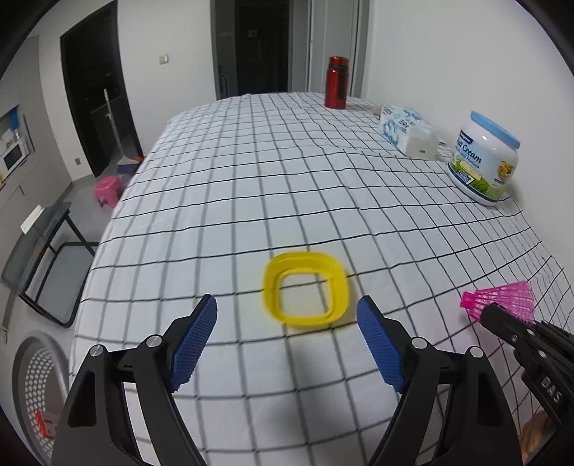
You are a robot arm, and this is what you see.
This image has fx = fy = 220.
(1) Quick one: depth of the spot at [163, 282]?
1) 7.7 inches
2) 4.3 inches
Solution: 1
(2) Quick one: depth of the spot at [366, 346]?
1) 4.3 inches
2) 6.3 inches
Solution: 2
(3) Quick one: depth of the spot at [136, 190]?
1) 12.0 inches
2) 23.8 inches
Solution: 1
